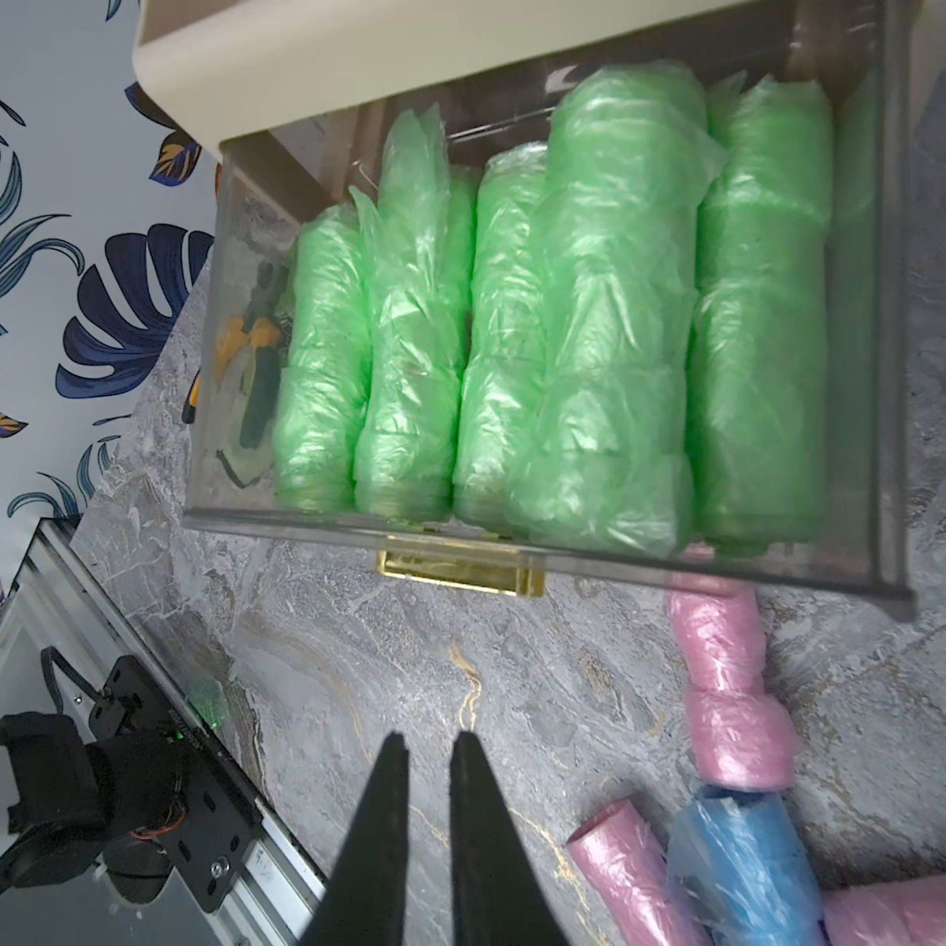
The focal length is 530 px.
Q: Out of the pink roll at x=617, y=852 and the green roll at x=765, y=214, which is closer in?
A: The green roll.
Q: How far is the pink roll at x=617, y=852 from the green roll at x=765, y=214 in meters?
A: About 0.267 m.
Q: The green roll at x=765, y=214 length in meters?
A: About 0.103 m.
